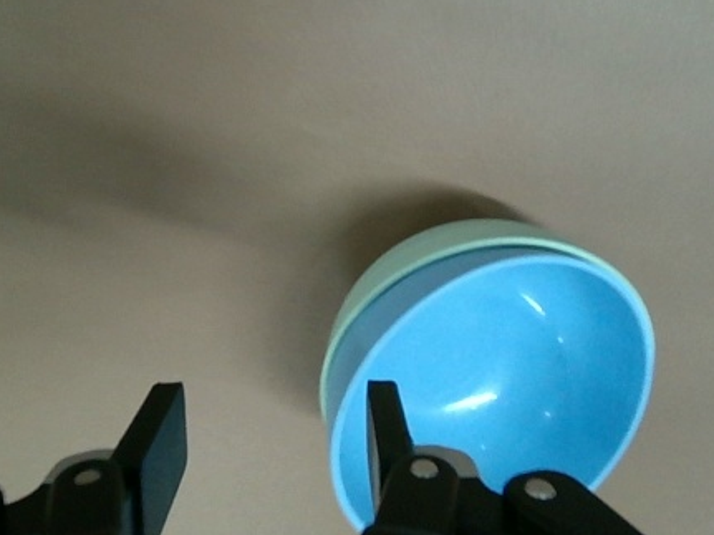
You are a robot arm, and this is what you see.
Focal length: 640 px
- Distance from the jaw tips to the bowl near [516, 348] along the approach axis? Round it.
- Still 0.13 m.
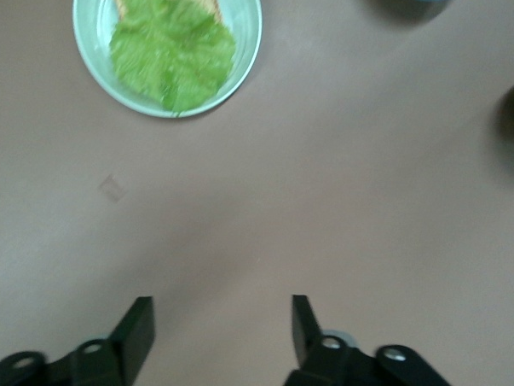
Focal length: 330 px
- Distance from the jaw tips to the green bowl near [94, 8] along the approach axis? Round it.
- Still 0.21 m.
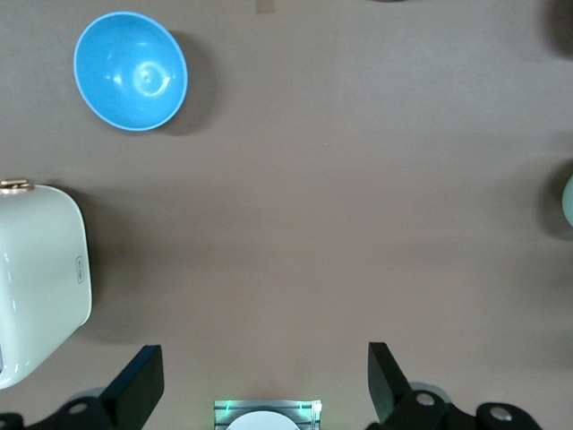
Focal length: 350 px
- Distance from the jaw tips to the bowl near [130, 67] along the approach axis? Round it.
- Still 0.31 m.
